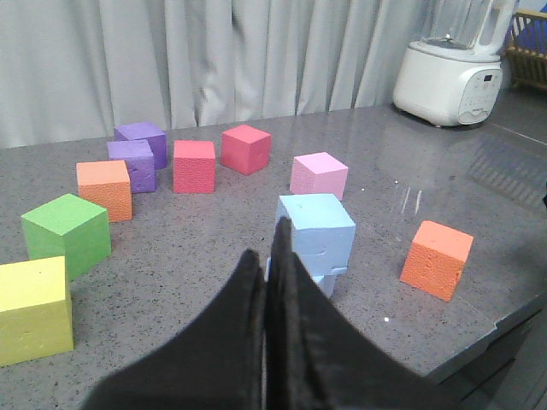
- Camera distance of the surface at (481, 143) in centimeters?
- 95.6 cm.
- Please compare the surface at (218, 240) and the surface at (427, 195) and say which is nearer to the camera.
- The surface at (218, 240).
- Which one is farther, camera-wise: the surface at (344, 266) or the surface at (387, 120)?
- The surface at (387, 120).
